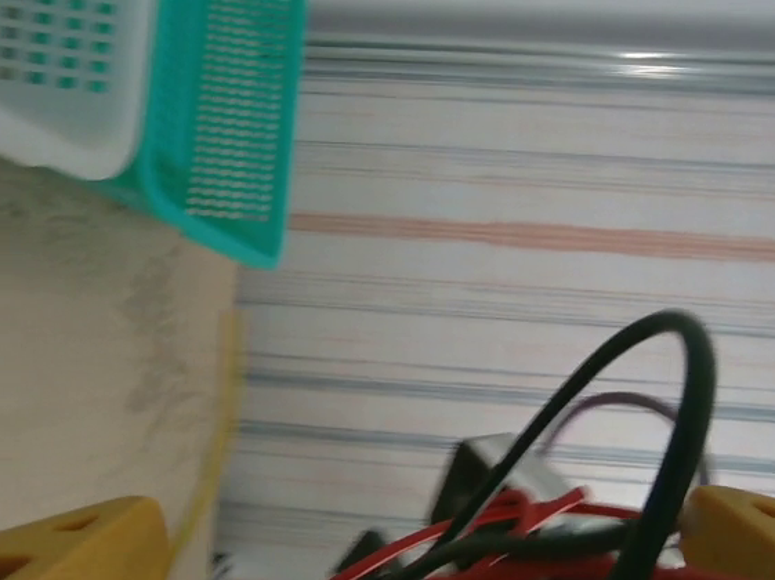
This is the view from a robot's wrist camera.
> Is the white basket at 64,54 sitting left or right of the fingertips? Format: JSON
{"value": "left"}
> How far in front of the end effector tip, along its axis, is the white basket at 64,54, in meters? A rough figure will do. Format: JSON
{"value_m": 0.23}
